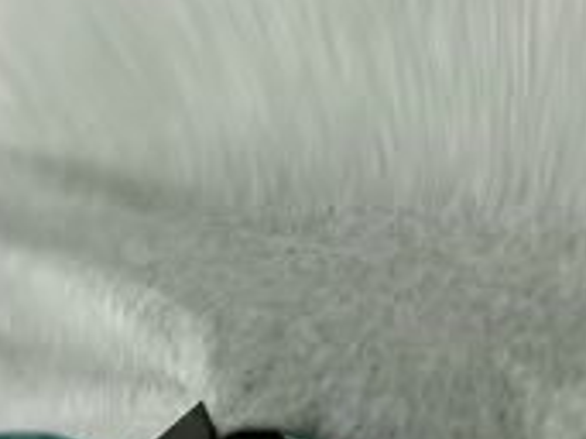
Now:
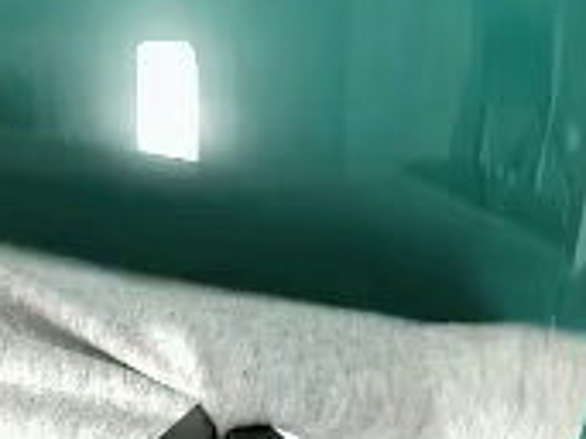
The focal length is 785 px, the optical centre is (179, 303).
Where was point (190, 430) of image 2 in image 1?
on the gripper
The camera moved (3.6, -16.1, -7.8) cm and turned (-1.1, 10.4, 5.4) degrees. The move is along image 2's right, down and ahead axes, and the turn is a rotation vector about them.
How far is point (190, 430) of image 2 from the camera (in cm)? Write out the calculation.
In image 1: it moves with the camera, so can't triangulate
Depth ≈ 14.6 cm
